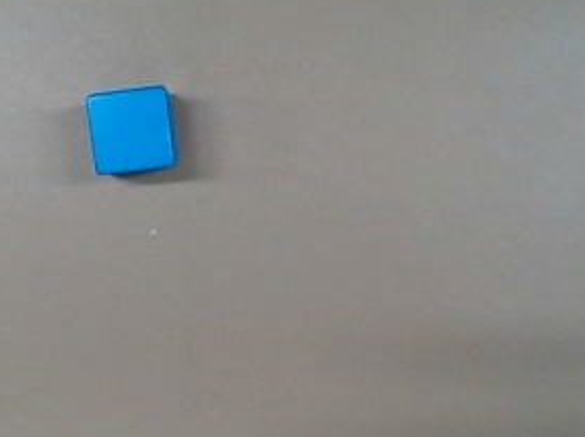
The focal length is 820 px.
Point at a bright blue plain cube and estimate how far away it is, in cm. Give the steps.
Pixel: (134, 131)
Edge pixels: (127, 88), (138, 172)
Size in pixels = sqrt((138 - 127)^2 + (172 - 88)^2) = 85 px
Physical size: about 5.1 cm
Distance from the camera = focal length * physical size / size in pixels = 820 * 5.1 / 85 = 49.2 cm
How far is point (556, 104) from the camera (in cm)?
54.1
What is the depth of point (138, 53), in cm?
54.4
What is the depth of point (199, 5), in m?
0.540
